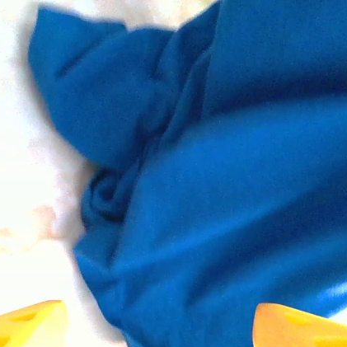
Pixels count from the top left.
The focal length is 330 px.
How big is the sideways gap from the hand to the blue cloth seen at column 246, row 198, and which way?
Right 4.4 cm.
